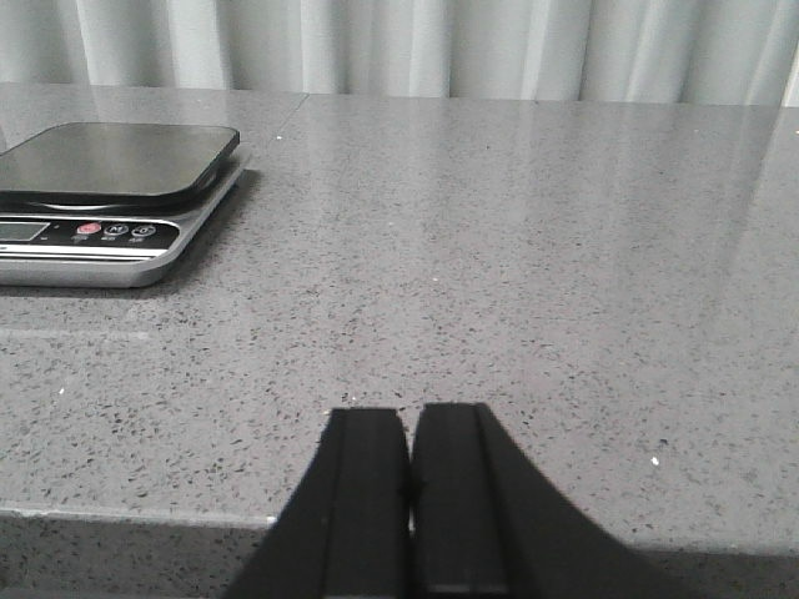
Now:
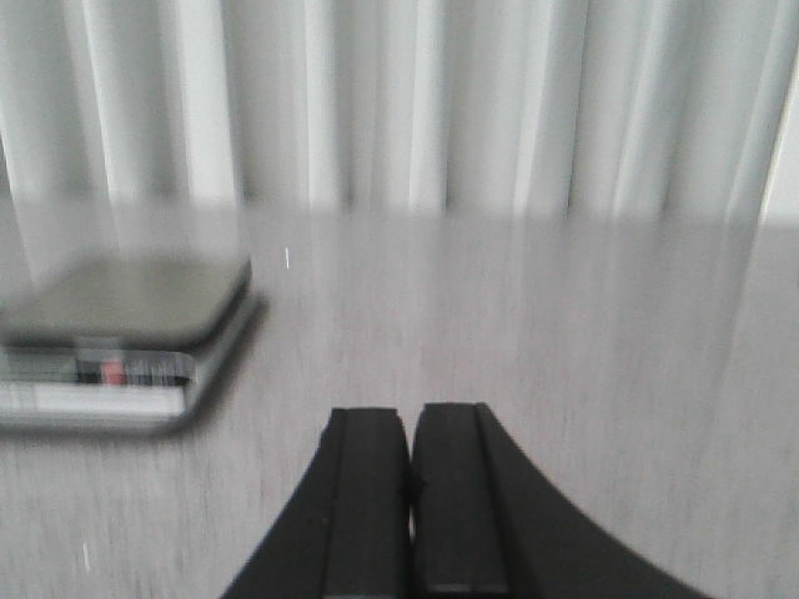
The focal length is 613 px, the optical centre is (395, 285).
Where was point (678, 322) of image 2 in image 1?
[695, 196]
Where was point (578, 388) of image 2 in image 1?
[588, 253]
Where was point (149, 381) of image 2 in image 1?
[128, 231]
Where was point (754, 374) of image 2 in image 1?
[775, 242]
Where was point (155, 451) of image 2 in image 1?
[135, 298]
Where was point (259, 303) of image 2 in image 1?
[248, 174]
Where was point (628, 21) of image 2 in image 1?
out of view
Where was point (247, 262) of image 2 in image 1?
[235, 126]
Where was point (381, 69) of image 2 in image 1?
out of view
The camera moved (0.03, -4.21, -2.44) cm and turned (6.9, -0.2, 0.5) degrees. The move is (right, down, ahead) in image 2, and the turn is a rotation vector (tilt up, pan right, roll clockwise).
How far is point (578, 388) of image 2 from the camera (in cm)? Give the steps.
Match in image 1: (588, 253)
Lens distortion: small
Without the rotation = (588, 253) rotated by (-6.9, 0.2, -0.5) degrees = (591, 325)
Disparity in y = 325 − 388 = -63 px
Pixels from centre = 325 − 285 = 40 px
Depth = (focal length × move down − pixels from centre × move ahead) ÷ disparity = (613 × (-4.21) − 40 × (-2.44)) ÷ (-63) = (-2580.73 − (-97.6)) ÷ (-63) = -2483.13 ÷ (-63) = 39.4 cm
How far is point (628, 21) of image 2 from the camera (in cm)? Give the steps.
Match in image 1: out of view, so can't triangulate
Depth ≈ 73.0 cm
